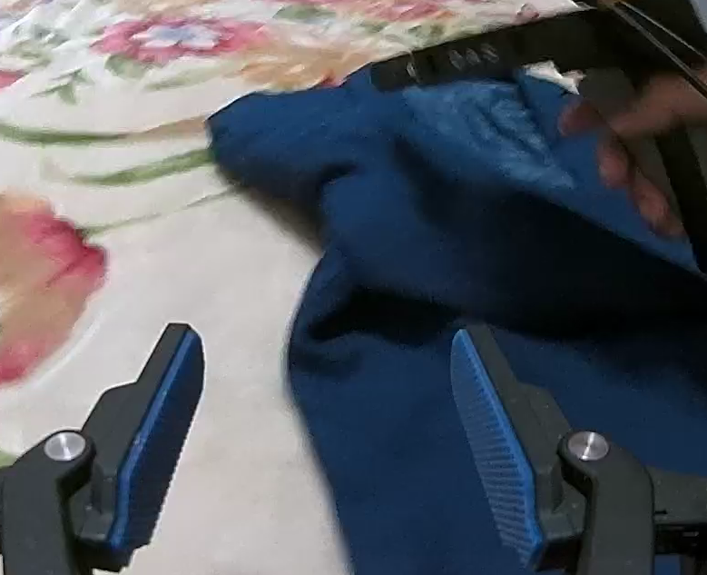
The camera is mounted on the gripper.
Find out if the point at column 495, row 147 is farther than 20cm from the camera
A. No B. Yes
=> B
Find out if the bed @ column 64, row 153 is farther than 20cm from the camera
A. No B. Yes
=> B
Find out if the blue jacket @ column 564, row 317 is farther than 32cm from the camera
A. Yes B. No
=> B
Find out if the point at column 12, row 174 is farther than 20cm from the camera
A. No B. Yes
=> B
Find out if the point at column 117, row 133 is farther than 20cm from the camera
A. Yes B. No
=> A
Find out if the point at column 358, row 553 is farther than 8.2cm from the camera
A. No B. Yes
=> B
